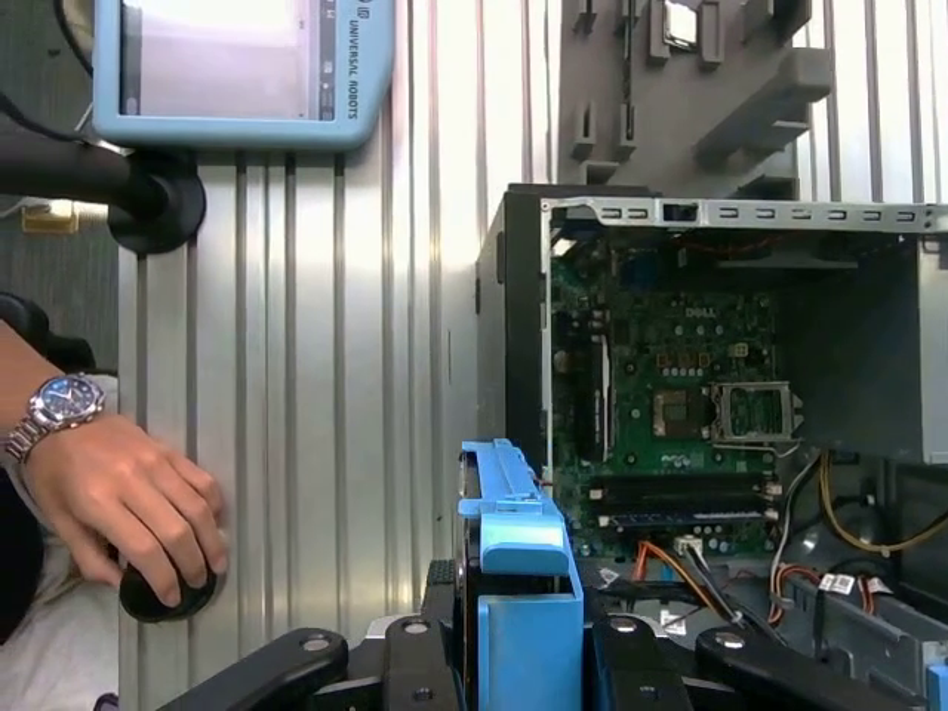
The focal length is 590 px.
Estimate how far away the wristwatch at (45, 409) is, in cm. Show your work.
Real size ≈ 3.4 cm
Endpoints: (35, 393), (59, 430)
Size in the image = √((59 - 35)² + (430 - 393)²) = 44 px
Distance = focal length · real size / size in the image = 590 · 3.4 / 44 = 45.6 cm
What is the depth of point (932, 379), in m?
0.353
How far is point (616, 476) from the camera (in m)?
0.473
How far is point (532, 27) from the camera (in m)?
0.508
